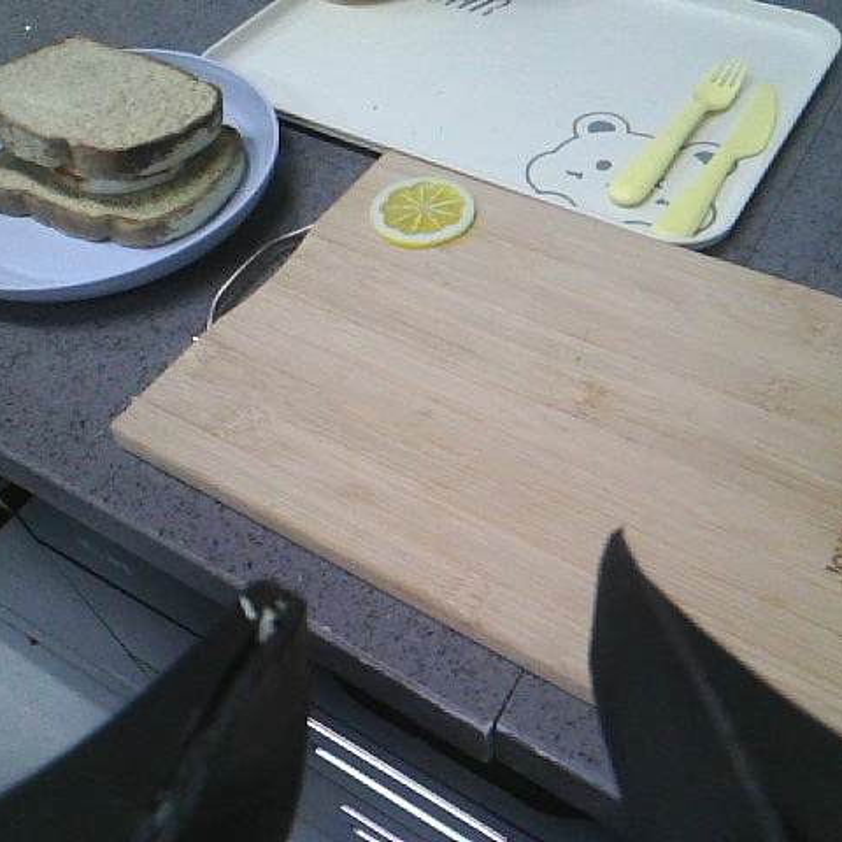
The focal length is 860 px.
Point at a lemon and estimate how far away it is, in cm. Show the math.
Position in the image: (418, 211)
Edges: (371, 212), (474, 212)
Apparent span = 474 − 371 = 103 px
True span ≈ 5.7 cm
Distance from the camera = focal length × true span / apparent span = 860 × 5.7 / 103 = 47.6 cm
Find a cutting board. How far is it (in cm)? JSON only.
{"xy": [444, 416], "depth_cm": 39.1}
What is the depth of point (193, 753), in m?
0.07
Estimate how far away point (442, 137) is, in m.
0.54
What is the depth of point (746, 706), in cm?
7.8
